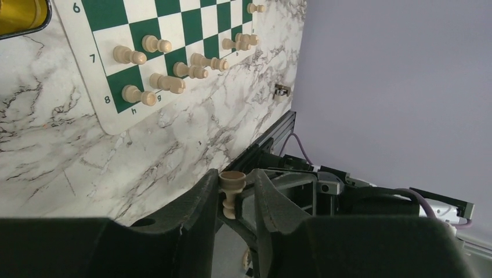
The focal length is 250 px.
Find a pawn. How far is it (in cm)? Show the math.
Pixel: (125, 56)
Edges: (113, 52), (146, 60)
Apparent size = √((146 − 113)² + (60 − 52)²) = 34 px
Actual size ≈ 3.1 cm
Depth = focal length × actual size ÷ apparent size = 250 × 3.1 ÷ 34 = 22.8 cm
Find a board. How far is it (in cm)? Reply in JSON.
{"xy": [105, 24], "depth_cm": 20.6}
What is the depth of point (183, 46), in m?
0.298
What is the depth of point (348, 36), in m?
0.728
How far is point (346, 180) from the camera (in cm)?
32.7
